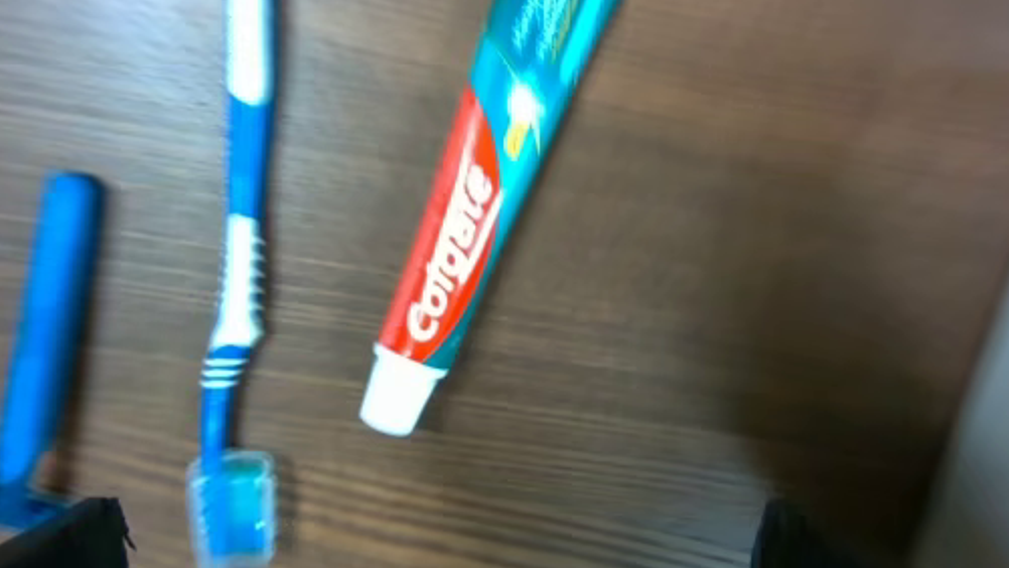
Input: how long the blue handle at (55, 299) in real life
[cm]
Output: Approximately 9.3 centimeters
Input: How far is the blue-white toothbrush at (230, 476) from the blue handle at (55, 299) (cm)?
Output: Approximately 7.1 centimeters
